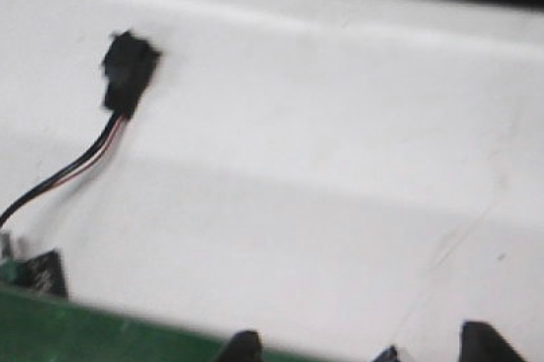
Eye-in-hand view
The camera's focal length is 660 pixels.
Q: I'm curious how long the small black connector at (132, 58) is.
A: ~37 millimeters
Q: Give me the range from the camera to the small black connector at (132, 58).
A: ~324 millimeters
